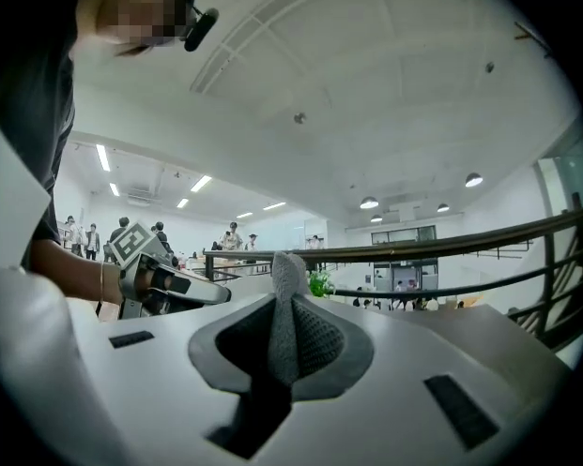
The estimated depth of the cloth at 286,320 from the camera is 0.3 feet.
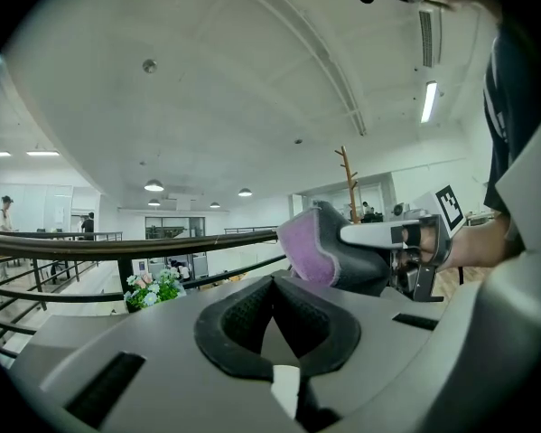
The estimated depth of the cloth at 309,249 from the camera is 0.5 feet.
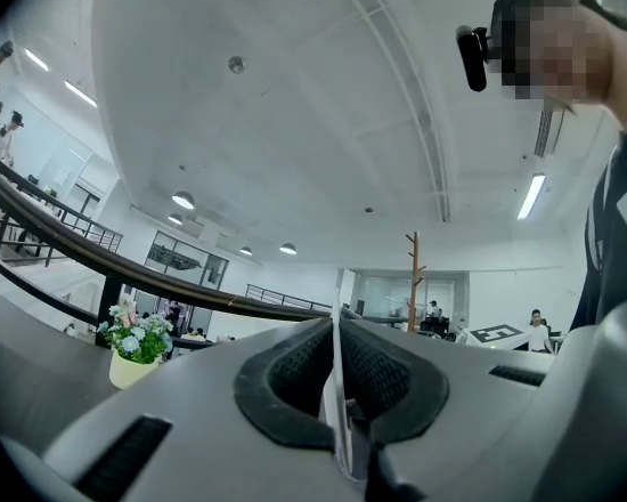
The estimated depth of pixel 220,281 from the camera is 21.9 feet.
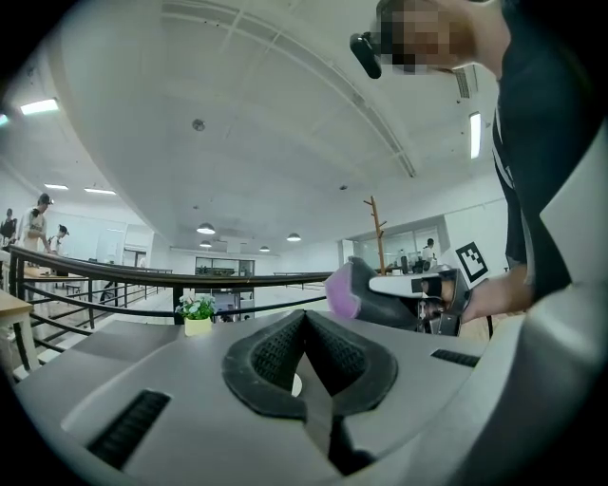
The estimated depth of pixel 412,151 from the camera is 8.1 feet.
